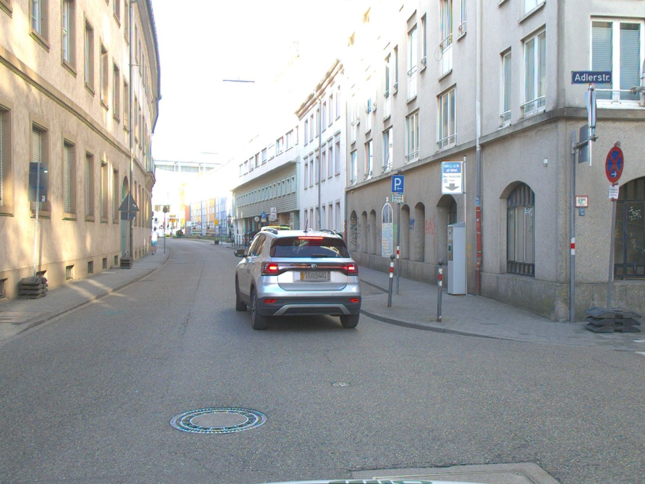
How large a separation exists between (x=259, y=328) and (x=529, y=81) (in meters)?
7.45

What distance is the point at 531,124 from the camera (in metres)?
12.6

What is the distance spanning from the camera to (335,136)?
36.0 m

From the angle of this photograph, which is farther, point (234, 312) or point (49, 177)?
point (49, 177)

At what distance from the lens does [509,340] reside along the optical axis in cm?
943

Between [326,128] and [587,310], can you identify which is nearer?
[587,310]

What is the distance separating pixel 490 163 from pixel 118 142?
60.2ft

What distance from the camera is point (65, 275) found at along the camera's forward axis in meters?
18.9

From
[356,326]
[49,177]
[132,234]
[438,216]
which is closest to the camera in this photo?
[356,326]

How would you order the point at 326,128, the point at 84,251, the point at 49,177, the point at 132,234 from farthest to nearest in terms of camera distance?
the point at 326,128, the point at 132,234, the point at 84,251, the point at 49,177

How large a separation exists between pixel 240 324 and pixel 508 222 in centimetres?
683

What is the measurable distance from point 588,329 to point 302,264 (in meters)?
4.75

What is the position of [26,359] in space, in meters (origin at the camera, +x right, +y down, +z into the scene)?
(-3.63, 1.38, 8.12)

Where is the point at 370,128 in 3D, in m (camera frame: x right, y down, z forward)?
(2.04, -4.57, 27.29)

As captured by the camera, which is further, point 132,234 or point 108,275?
point 132,234

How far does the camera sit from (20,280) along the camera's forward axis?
49.4 ft

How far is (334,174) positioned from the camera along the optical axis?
1430 inches

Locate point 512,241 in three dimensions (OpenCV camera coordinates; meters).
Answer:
(4.22, -0.01, 14.30)

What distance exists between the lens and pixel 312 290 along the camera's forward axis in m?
9.90

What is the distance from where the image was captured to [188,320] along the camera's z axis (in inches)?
452

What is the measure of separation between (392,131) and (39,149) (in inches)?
487

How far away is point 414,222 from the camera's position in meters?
21.1

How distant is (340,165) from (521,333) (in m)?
26.1
